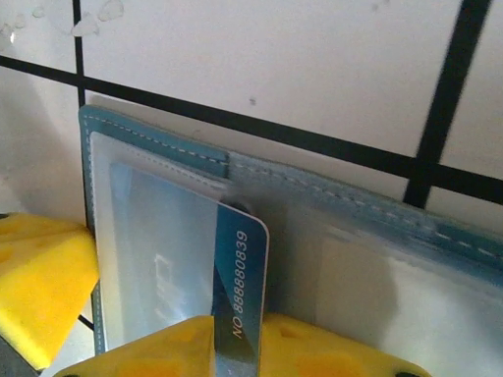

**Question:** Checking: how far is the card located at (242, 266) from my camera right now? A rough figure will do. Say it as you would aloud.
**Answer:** eight centimetres

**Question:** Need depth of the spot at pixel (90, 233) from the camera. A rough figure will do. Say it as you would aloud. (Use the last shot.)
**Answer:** fourteen centimetres

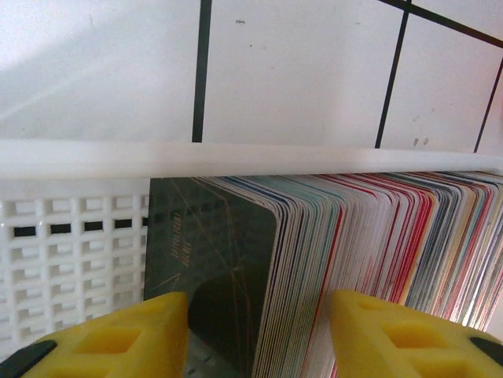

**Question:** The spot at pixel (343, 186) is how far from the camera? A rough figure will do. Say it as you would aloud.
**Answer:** nine centimetres

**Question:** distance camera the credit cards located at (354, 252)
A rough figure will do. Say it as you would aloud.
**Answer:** nine centimetres

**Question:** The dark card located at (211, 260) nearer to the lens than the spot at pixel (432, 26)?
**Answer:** yes

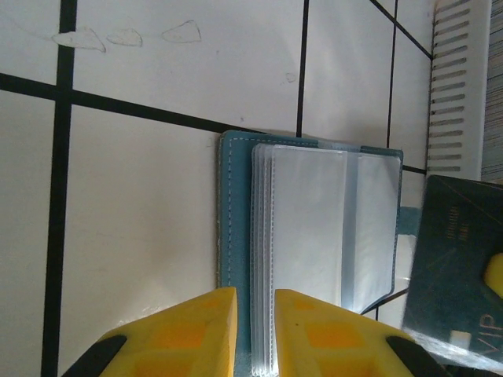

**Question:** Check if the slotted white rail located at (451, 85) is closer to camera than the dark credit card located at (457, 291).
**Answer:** no

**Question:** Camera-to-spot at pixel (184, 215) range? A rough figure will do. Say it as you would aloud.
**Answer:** eleven centimetres

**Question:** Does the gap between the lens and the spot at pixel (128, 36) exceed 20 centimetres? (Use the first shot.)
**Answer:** no

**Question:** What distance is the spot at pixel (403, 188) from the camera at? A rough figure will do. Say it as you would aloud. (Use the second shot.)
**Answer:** ten centimetres

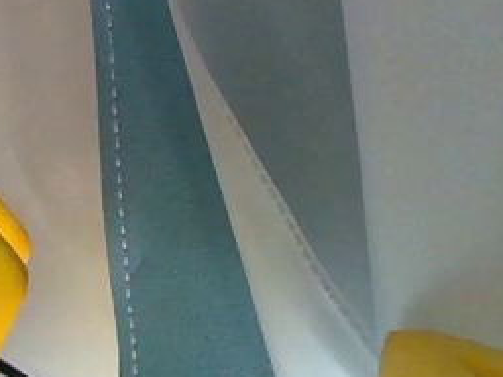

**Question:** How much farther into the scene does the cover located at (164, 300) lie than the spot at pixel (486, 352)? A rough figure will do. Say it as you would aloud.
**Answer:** five centimetres

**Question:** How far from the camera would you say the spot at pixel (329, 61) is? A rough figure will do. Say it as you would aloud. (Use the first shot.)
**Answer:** seven centimetres

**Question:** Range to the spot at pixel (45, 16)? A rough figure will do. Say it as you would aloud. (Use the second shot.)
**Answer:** nine centimetres

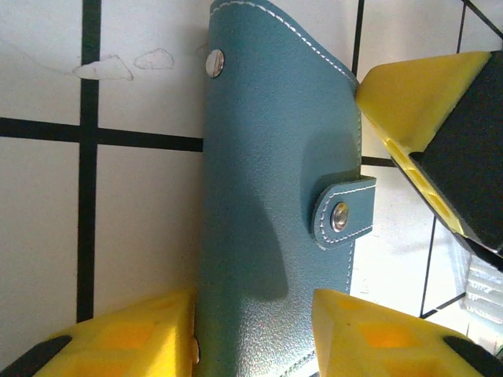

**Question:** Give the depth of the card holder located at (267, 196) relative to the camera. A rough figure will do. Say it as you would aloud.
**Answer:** eight centimetres

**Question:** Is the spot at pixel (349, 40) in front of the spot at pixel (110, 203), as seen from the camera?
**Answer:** no

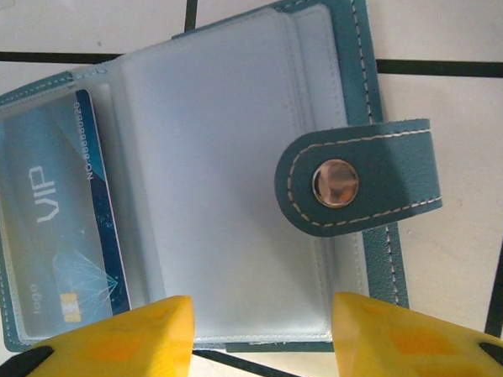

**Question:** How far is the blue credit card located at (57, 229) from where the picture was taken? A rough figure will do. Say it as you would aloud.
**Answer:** twelve centimetres

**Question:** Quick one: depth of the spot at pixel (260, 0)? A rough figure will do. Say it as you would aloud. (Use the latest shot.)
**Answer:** ten centimetres

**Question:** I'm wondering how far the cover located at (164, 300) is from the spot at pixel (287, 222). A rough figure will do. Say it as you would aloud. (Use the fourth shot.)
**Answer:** three centimetres

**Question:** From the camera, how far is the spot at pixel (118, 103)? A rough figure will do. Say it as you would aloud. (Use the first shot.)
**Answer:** eleven centimetres

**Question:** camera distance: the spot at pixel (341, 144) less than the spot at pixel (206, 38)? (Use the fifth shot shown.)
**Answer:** no

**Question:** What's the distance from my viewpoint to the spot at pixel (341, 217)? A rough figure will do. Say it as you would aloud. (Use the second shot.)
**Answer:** eight centimetres

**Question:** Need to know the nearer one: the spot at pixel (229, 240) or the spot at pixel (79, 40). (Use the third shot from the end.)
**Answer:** the spot at pixel (229, 240)

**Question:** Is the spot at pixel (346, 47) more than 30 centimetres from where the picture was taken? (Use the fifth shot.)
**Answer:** no

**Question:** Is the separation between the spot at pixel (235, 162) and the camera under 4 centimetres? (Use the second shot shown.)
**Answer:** no

